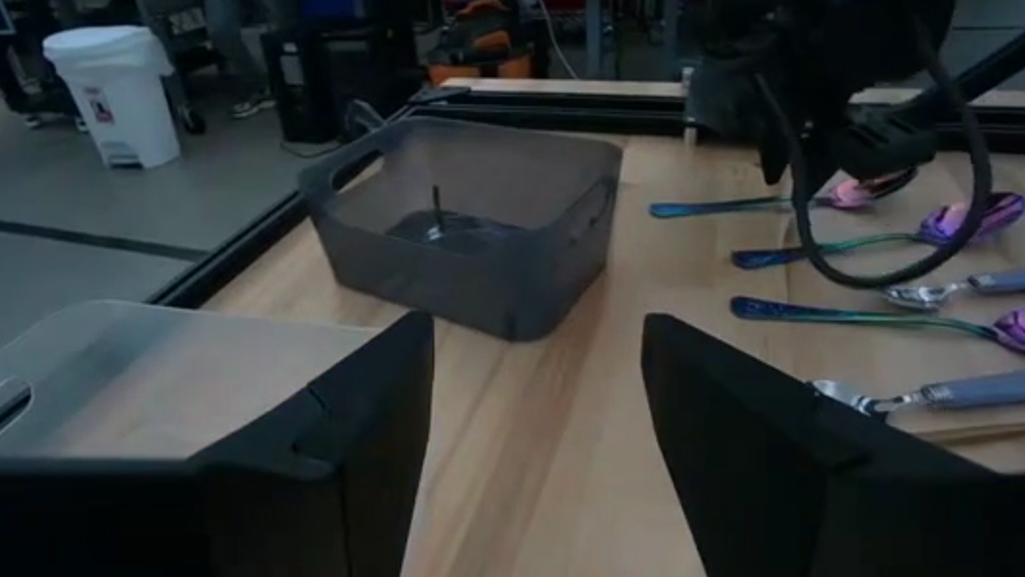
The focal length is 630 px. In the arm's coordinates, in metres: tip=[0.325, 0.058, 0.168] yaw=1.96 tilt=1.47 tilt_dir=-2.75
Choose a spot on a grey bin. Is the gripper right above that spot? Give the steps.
Grey bin: pixel (458, 234)
Spot straight below the gripper: below the picture
Offset right in the picture ≈ -0.046 m
Offset up in the picture ≈ 0.360 m
Picture right, in the arm's axes = (cos(yaw), sin(yaw)) = (cos(1.96), sin(1.96)) = (-0.379, 0.925)
Picture up, in the arm's axes = (-sin(yaw), cos(yaw)) = (-0.925, -0.379)
Move = offset right × picture right + offset up × picture up = -0.046 × (-0.379, 0.925) + 0.360 × (-0.925, -0.379) = (-0.316, -0.179) m
Goal = tip + move = (0.325, 0.058) + (-0.316, -0.179) = (0.009, -0.121) m
Length of the move = √((-0.316)² + (-0.179)²) = 0.363 m
Lined up (within 0.02 m)? 0.363 ≥ 0.02, so no
